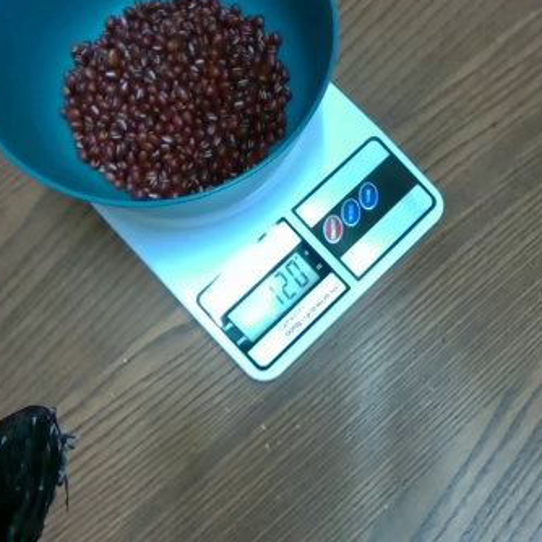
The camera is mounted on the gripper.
Prompt: fingertips to the white scale at (x=271, y=263), forward component along the tool axis only? Roughly is fine.
Response: about 19 cm

Prompt: fingertips to the blue bowl at (x=41, y=5), forward component along the tool axis only? Roughly is fine.
Response: about 22 cm

Prompt: For alignment with the blue bowl at (x=41, y=5), how should the TCP move across and up or down in its own frame? Roughly is fine.
Response: 14 cm to the left, 7 cm up

Prompt: From the wrist camera view, is the white scale at (x=271, y=263) on the gripper's left side?
Response: yes

